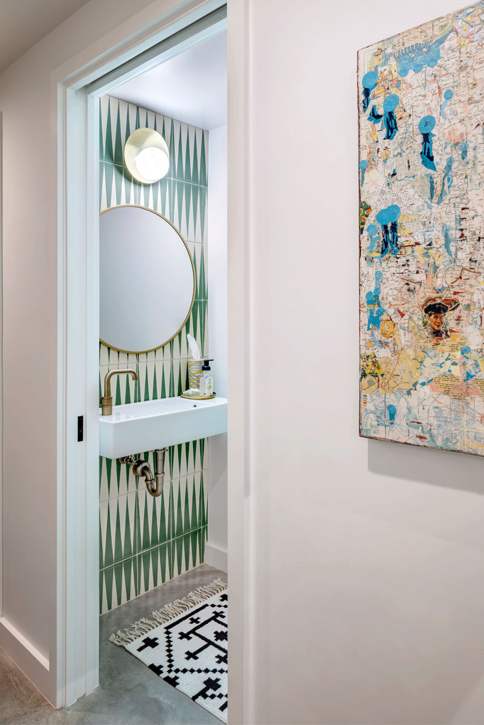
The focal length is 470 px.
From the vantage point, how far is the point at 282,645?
106cm

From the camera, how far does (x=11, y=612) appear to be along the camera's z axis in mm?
2064

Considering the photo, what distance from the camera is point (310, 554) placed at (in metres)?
1.01

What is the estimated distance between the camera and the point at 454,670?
81 cm

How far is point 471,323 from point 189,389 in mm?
2064

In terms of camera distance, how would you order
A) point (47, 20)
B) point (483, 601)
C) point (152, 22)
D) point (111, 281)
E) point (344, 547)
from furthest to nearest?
1. point (111, 281)
2. point (47, 20)
3. point (152, 22)
4. point (344, 547)
5. point (483, 601)

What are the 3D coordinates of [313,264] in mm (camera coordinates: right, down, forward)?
(148, -203, 984)

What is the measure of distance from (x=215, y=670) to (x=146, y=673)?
11.1 inches

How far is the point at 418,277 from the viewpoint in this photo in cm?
82

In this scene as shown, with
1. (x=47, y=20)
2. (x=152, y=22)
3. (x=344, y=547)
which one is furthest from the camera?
(x=47, y=20)

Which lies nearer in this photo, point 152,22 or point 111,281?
point 152,22

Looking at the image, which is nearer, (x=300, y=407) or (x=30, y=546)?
(x=300, y=407)

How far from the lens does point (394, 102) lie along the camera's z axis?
84 cm

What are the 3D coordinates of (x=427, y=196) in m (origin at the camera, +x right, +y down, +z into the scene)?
(0.32, -0.28, 0.80)

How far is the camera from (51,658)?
5.80 ft

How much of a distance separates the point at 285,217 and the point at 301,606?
2.76 feet

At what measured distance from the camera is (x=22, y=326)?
6.40 ft

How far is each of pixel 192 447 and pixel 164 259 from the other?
1094 mm

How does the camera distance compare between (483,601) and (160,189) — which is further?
(160,189)

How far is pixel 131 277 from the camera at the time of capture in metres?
2.46

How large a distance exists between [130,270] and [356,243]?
1745 mm

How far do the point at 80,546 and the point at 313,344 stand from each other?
134 centimetres

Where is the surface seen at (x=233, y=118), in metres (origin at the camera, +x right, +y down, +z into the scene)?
(-0.02, -0.57, 1.10)
